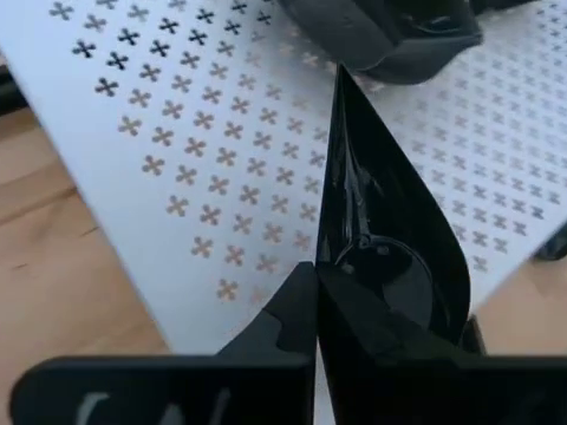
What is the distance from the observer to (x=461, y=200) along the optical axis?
16.6cm

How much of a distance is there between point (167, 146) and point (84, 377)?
0.104 metres

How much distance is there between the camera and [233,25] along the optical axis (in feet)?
0.495

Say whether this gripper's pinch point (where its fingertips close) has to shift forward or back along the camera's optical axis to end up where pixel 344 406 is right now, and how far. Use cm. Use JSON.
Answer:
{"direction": "back", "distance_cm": 3.4}

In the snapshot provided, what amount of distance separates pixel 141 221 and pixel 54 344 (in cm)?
15.2

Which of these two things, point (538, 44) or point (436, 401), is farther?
point (538, 44)

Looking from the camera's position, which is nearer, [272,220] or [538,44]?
[272,220]

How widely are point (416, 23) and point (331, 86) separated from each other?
39mm

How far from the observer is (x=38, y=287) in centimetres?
22.4

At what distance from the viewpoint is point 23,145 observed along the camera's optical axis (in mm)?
244

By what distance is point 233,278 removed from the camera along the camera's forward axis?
123mm

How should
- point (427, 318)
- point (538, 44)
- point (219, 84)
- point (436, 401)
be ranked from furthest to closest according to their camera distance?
1. point (538, 44)
2. point (219, 84)
3. point (427, 318)
4. point (436, 401)

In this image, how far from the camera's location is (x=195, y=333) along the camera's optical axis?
11.5 centimetres

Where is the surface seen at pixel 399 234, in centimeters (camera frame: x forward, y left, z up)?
(11.6, -3.5, -0.7)

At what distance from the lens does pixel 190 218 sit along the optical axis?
124 mm

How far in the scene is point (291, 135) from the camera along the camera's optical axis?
0.146m

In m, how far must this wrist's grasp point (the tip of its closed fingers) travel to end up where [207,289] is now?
0.036

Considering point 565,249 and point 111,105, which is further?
point 565,249

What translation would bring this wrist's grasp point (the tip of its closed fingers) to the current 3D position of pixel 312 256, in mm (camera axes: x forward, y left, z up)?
(25, 0, 5)

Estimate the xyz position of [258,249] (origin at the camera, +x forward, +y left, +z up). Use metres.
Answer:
(0.129, 0.009, -0.013)

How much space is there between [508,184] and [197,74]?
147 mm

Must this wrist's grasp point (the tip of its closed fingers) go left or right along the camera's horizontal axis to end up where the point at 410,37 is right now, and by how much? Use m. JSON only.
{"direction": "right", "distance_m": 0.036}

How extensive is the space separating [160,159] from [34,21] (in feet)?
0.204

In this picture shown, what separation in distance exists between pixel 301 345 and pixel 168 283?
0.067 metres

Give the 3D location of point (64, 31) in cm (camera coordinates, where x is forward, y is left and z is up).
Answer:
(12.9, 7.4, 6.1)

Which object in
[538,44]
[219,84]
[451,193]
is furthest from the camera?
[538,44]

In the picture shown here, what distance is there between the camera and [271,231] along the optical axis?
132mm
